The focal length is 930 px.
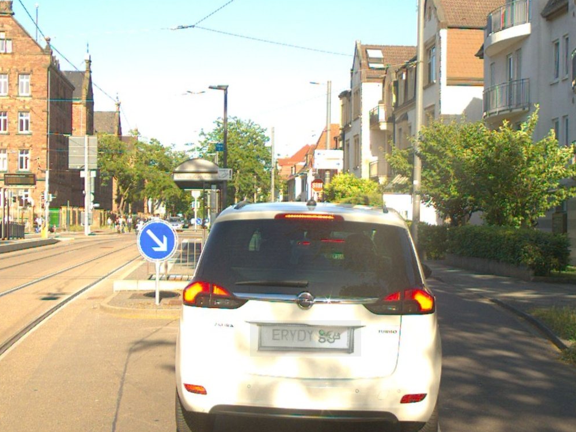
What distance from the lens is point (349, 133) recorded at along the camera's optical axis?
73283mm

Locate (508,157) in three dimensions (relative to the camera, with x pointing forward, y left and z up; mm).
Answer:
(28766, -6795, 1717)

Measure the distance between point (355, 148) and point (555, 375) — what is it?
6101 cm

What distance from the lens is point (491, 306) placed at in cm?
1755

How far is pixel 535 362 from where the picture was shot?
10.8 meters

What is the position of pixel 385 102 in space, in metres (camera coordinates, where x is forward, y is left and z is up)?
(66.84, -6.98, 7.72)

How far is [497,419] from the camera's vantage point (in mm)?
7545

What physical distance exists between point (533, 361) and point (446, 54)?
134ft

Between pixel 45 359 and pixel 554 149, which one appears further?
pixel 554 149

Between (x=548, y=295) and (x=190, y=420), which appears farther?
(x=548, y=295)

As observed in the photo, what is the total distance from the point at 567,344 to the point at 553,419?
4760 millimetres

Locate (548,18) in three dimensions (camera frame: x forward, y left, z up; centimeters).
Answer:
(3469, -965, 697)

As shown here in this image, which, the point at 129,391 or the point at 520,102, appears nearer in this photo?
the point at 129,391

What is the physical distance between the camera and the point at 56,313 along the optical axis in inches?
595

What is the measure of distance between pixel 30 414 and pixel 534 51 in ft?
102

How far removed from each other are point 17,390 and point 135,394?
42.4 inches

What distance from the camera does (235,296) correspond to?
591cm

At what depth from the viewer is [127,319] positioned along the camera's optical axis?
14286mm

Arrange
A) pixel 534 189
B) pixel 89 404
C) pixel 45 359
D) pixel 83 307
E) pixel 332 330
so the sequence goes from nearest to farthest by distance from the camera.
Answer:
pixel 332 330 < pixel 89 404 < pixel 45 359 < pixel 83 307 < pixel 534 189

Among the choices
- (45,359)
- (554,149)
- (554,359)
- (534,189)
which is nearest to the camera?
(45,359)

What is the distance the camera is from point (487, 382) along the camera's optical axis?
9341 millimetres

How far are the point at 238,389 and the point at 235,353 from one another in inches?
8.8

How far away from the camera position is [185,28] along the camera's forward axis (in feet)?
69.4
